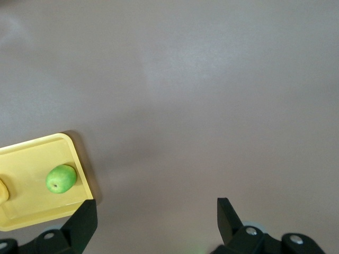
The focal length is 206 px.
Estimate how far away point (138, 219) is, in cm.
69.1
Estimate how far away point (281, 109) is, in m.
0.62
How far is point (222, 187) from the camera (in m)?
0.67
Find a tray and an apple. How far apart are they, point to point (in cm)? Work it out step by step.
Tray: pixel (31, 158), depth ≈ 63.6 cm
Apple: pixel (61, 179), depth ≈ 58.0 cm
Offset across the image ≈ 13.2 cm
Depth offset = 63.6 − 58.0 = 5.6 cm
Distance = √(offset across the image² + depth offset²) = √(13.2² + 5.6²) = 14.3 cm
